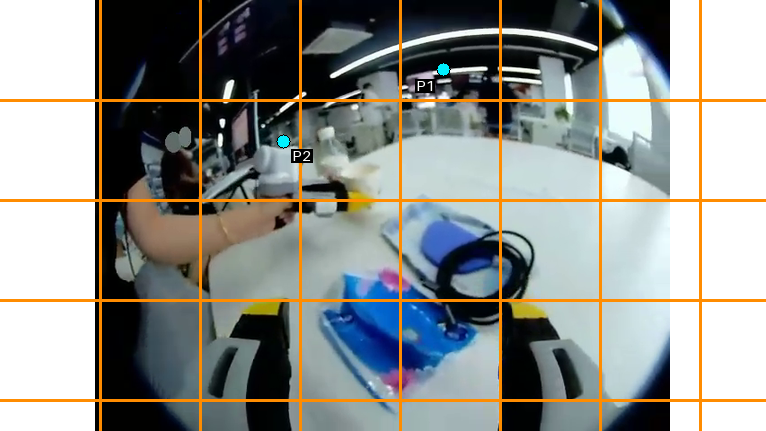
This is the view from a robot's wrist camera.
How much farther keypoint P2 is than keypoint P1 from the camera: 0.63 m.
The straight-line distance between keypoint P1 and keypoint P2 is 4.74 m.
